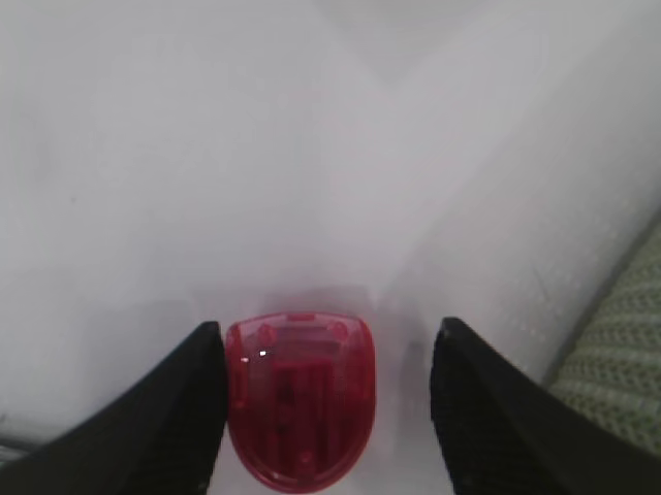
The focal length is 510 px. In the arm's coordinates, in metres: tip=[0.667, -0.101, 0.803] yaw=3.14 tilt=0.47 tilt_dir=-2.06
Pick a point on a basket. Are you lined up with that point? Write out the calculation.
Basket: at (616, 382)
Spot straight below the gripper: (324, 331)
Error right in the picture ≈ 0.066 m
Error up in the picture ≈ -0.011 m
Picture right, in the arm's axes = (cos(yaw), sin(yaw)) = (cos(3.14), sin(3.14)) = (-1.000, 0.002)
Picture up, in the arm's axes = (-sin(yaw), cos(yaw)) = (-0.002, -1.000)
Move = error right × picture right + error up × picture up = 0.066 × (-1.000, 0.002) + (-0.011) × (-0.002, -1.000) = (-0.066, 0.011) m
Goal = tip + move = (0.667, -0.101) + (-0.066, 0.011) = (0.601, -0.090) m
Distance to move = √((-0.066)² + 0.011²) = 0.067 m
Lined up (within 0.02 m)? 0.067 ≥ 0.02, so no
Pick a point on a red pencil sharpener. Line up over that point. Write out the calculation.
Red pencil sharpener: at (301, 397)
Spot straight below the gripper: (324, 331)
Error right in the picture ≈ -0.006 m
Error up in the picture ≈ -0.015 m
Picture right, in the arm's axes = (cos(yaw), sin(yaw)) = (cos(3.14), sin(3.14)) = (-1.000, 0.002)
Picture up, in the arm's axes = (-sin(yaw), cos(yaw)) = (-0.002, -1.000)
Move = error right × picture right + error up × picture up = -0.006 × (-1.000, 0.002) + (-0.015) × (-0.002, -1.000) = (0.006, 0.015) m
Goal = tip + move = (0.667, -0.101) + (0.006, 0.015) = (0.673, -0.086) m
Distance to move = √(0.006² + 0.015²) = 0.016 m
Lined up before moving (within 0.02 m)? 0.016 < 0.02, so yes
